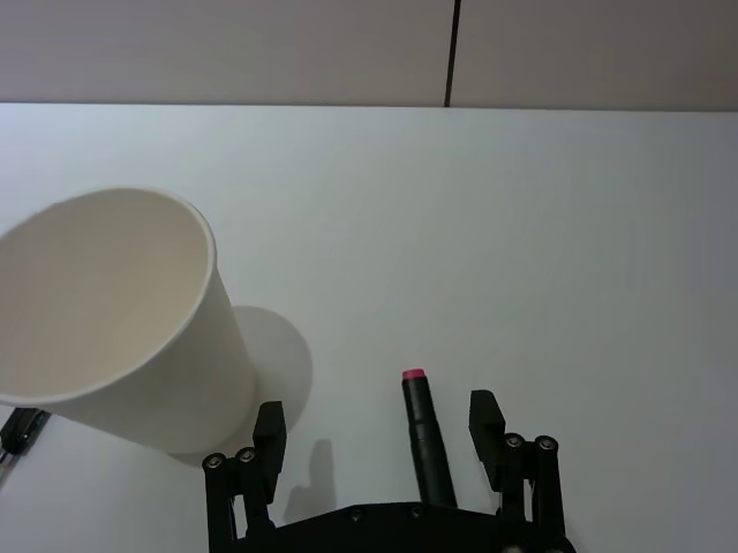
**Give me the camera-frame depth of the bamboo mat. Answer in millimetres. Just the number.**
No bamboo mat in this image.

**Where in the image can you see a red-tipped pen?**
(x=423, y=432)

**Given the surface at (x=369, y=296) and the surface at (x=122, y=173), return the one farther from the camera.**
surface at (x=122, y=173)

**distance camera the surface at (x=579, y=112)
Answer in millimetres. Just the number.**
369

